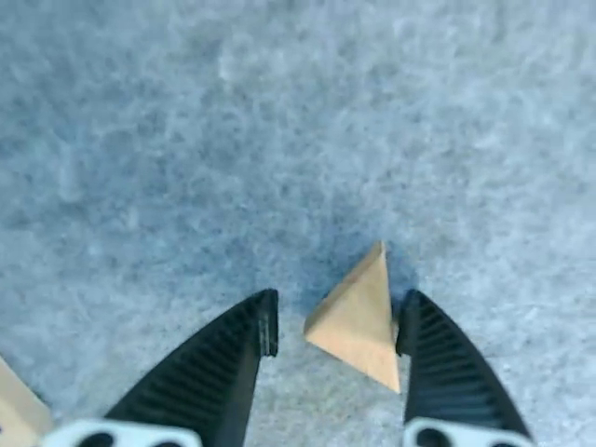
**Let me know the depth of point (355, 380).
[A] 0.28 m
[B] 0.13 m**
[B] 0.13 m

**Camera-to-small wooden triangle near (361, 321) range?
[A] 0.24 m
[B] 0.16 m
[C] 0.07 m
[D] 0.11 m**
[D] 0.11 m

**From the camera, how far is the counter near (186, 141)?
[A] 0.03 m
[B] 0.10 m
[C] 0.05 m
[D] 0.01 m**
[B] 0.10 m

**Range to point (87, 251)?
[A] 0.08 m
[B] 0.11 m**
[B] 0.11 m

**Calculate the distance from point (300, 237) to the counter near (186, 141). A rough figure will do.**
0.04 m

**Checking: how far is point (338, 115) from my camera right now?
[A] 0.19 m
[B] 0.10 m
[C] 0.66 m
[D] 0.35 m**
[B] 0.10 m

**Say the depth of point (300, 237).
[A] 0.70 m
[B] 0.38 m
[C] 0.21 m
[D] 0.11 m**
[D] 0.11 m

